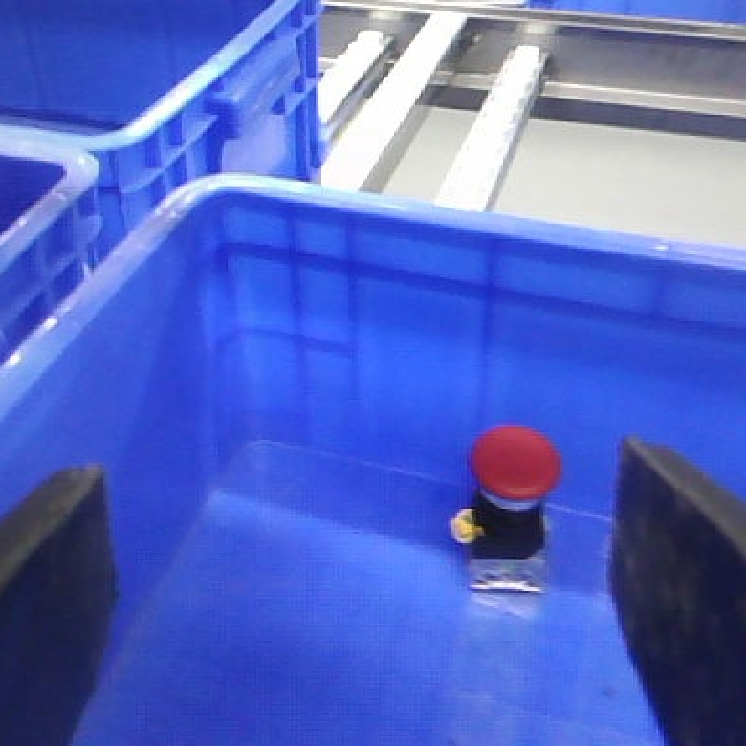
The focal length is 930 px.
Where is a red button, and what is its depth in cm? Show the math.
Location: (515, 460)
Endpoints: (471, 462), (561, 462)
Size in pixels = 561 − 471 = 90 px
Physical size ≈ 3.7 cm
Distance from the camera = focal length × physical size ÷ size in pixels = 930 × 3.7 ÷ 90 = 38.2 cm
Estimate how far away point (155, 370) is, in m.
0.397
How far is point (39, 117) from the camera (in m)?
0.822
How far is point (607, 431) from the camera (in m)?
0.422
